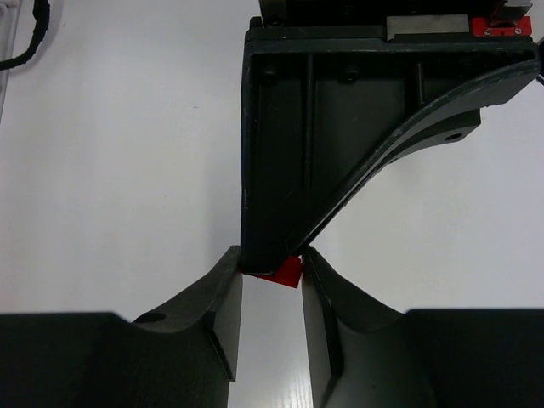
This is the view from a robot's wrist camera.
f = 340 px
[request] What is the distance between the camera and the surface at (88, 212)? Give it in millimeters.
[reply] 327 millimeters.
[request] Determine whether the surface at (337, 344) is positioned farther from the camera than the surface at (347, 288).
[reply] No.
[request] Tell me the distance between the camera and the surface at (480, 15). Give it in millimeters.
[reply] 115 millimeters.
[request] So which is further, the surface at (458, 18) or the surface at (100, 76)?
[reply] The surface at (100, 76).
[request] Along the viewing direction, how far away is the surface at (467, 77)? Give it in millimeters.
[reply] 120 millimeters.
